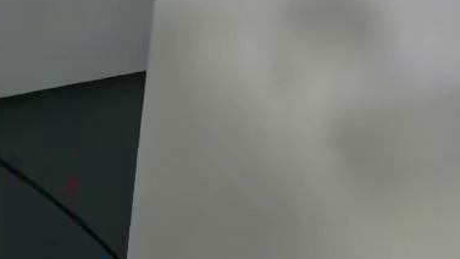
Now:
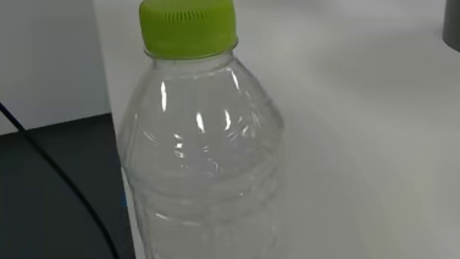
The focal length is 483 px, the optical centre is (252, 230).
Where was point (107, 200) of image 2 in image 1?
hidden
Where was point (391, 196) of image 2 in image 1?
out of view
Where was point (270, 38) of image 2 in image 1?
[300, 87]
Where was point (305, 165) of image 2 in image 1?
out of view
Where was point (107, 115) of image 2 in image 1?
hidden
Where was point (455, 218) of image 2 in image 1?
out of view
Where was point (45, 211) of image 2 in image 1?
[126, 165]
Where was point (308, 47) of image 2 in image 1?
[333, 104]
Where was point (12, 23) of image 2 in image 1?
out of view
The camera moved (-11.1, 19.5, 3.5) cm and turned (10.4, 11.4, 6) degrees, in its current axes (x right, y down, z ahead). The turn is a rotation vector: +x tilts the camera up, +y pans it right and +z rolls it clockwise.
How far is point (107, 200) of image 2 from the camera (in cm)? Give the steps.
In image 1: hidden, so can't triangulate
Depth ≈ 157.3 cm
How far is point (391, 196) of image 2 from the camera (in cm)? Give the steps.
In image 1: out of view, so can't triangulate
Depth ≈ 40.2 cm
